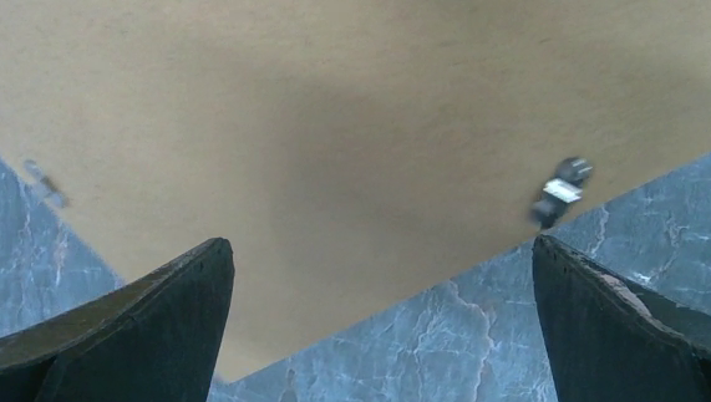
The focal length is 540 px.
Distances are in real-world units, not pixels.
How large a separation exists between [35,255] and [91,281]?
4.8 cm

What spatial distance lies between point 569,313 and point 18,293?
15.69 inches

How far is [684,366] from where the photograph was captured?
71mm

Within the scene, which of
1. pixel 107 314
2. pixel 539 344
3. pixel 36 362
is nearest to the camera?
pixel 36 362

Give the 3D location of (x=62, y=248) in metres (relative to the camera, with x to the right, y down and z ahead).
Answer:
(-0.196, 0.032, 0.373)

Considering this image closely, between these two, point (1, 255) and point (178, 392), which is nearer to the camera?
point (178, 392)

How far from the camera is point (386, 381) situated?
30.9 centimetres

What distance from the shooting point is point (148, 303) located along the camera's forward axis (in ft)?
0.33

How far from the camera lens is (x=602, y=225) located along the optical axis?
25.8 cm

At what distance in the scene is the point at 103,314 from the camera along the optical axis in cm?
9.5

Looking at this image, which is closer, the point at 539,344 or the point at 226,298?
the point at 226,298

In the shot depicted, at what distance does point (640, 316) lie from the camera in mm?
87

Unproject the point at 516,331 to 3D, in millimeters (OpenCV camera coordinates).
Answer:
(85, 69, 280)

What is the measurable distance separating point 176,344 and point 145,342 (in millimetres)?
15

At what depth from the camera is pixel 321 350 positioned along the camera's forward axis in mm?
320

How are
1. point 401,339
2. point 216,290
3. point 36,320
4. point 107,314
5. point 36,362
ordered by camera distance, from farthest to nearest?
point 36,320 → point 401,339 → point 216,290 → point 107,314 → point 36,362

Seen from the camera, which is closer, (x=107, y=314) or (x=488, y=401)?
(x=107, y=314)

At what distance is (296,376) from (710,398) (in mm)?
285

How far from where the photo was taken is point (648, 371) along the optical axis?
0.08m

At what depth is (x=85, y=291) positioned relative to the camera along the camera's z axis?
373 millimetres

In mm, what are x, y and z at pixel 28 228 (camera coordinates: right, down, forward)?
(-224, 18, 381)

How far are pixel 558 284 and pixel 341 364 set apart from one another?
214 mm

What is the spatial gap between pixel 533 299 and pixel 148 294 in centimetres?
21.8
